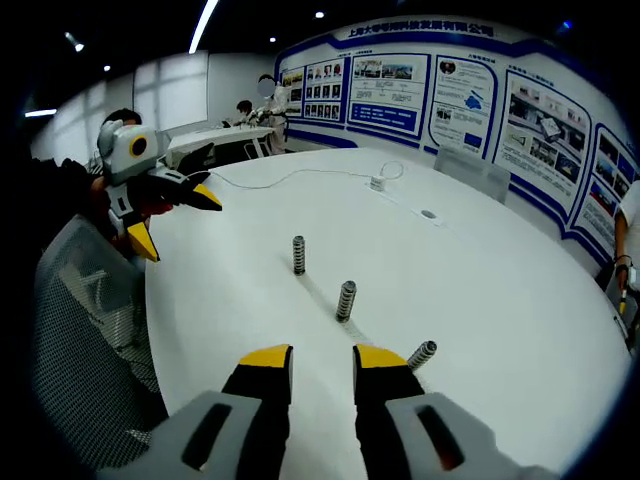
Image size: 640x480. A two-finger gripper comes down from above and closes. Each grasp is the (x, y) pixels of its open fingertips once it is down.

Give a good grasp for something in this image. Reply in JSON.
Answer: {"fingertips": [[323, 308], [366, 299]]}

